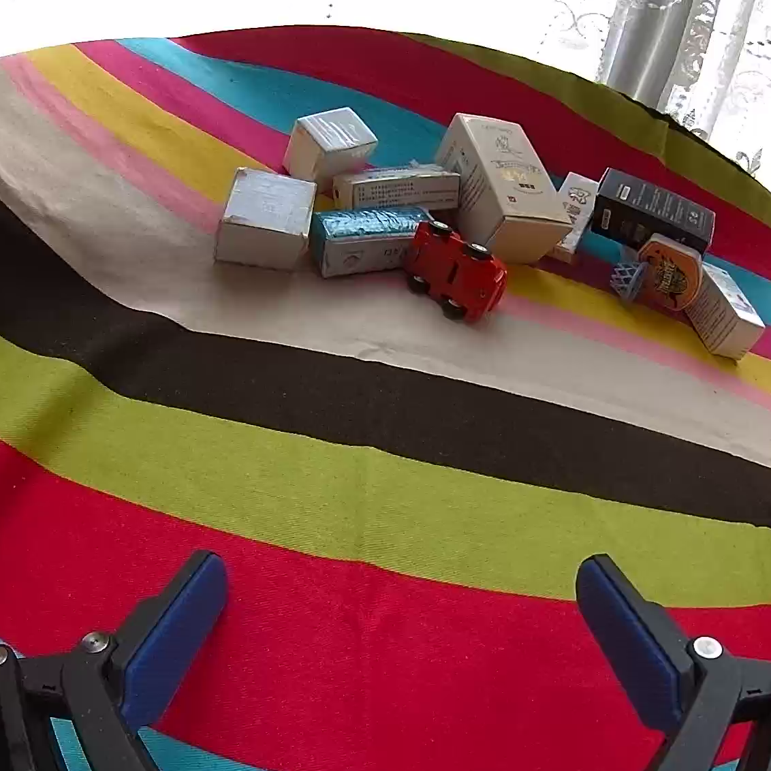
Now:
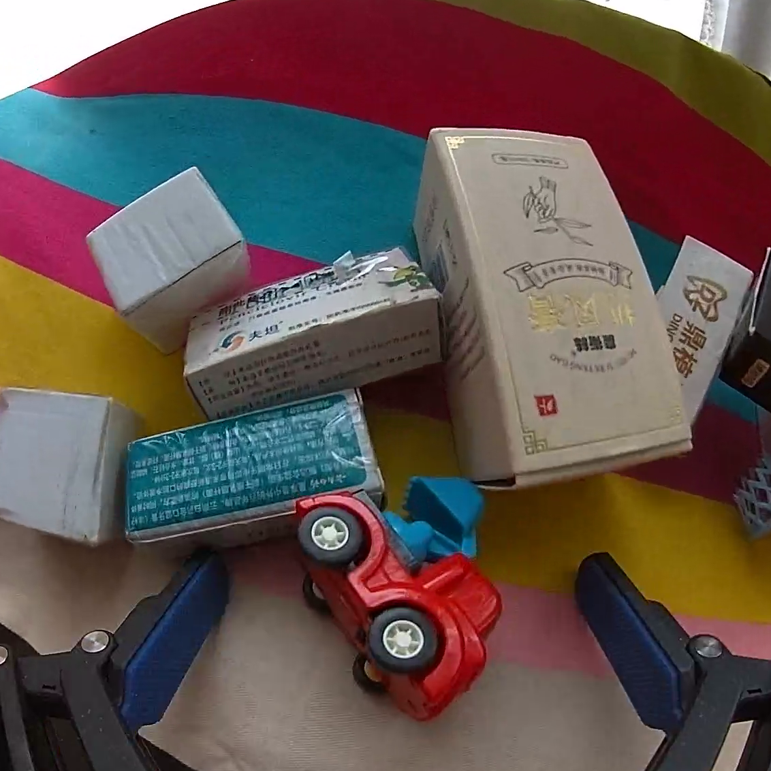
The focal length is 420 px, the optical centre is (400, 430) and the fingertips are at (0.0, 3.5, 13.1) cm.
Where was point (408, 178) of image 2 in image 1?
[429, 139]
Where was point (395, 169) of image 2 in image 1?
[422, 134]
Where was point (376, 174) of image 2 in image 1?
[412, 135]
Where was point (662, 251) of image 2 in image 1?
[558, 182]
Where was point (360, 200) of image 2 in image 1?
[405, 147]
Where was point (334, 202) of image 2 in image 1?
[392, 146]
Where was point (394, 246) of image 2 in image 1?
[432, 163]
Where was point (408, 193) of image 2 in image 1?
[429, 146]
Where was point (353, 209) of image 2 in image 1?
[402, 150]
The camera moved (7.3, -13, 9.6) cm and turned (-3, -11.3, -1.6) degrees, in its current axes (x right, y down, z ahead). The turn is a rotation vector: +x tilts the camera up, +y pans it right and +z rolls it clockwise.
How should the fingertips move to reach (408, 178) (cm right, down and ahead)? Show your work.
Match in image 1: (429, 139)
Lens distortion: too large to triangulate
Depth by eye ≈ 13.6 cm
Right of the camera ≈ 0.3 cm
Down from the camera ≈ -9.4 cm
Offset = (right, down, depth) - fingertips = (0.3, -9.4, 13.6) - (0.0, 3.5, 13.1) = (0.3, -12.9, 0.5) cm
Between the fingers? no
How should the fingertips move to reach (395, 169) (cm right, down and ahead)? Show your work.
Match in image 1: (422, 134)
Lens distortion: too large to triangulate
Depth by eye ≈ 13.6 cm
Right of the camera ≈ -0.2 cm
Down from the camera ≈ -9.8 cm
Offset = (right, down, depth) - fingertips = (-0.2, -9.8, 13.6) - (0.0, 3.5, 13.1) = (-0.2, -13.3, 0.5) cm
Between the fingers? no
